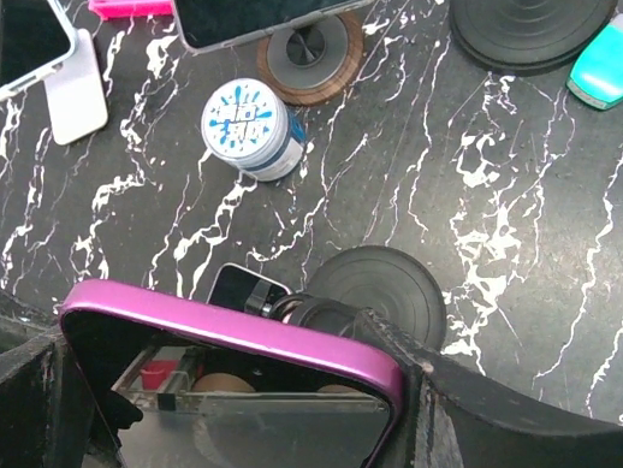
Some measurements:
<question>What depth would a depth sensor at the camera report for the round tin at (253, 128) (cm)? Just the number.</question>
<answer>38.5</answer>
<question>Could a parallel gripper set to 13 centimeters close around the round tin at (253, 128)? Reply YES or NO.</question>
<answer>YES.</answer>
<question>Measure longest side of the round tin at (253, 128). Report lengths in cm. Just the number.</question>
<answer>8.6</answer>
